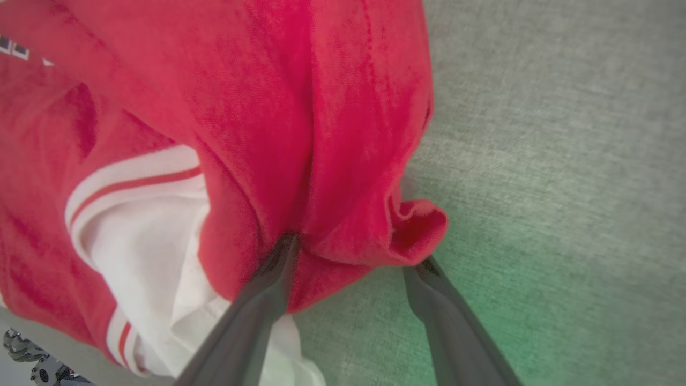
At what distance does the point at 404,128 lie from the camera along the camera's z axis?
0.273 feet

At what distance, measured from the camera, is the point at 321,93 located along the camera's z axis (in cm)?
8.5

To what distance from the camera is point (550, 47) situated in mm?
83

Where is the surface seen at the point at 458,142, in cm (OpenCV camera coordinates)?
(3.8, -1.7, 9.0)

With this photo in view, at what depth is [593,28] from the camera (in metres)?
0.08

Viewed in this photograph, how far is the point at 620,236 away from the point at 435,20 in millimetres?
92

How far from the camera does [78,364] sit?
148 millimetres

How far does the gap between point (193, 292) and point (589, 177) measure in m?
0.13

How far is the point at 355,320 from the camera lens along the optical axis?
10.4 cm

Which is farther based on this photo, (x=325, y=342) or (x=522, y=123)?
(x=325, y=342)

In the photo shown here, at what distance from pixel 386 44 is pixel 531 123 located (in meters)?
0.05

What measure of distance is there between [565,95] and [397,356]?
4.25 inches

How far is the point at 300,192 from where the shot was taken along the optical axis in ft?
0.31

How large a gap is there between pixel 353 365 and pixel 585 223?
0.10 meters

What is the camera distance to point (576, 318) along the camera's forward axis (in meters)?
0.09

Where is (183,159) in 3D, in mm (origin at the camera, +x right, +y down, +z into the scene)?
(-57, -12, 95)

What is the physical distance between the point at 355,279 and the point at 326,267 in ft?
0.04

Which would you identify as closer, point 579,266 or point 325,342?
point 579,266

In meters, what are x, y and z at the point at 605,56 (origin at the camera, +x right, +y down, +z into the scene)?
(0.083, -0.043, 0.080)

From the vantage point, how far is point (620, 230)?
0.08m
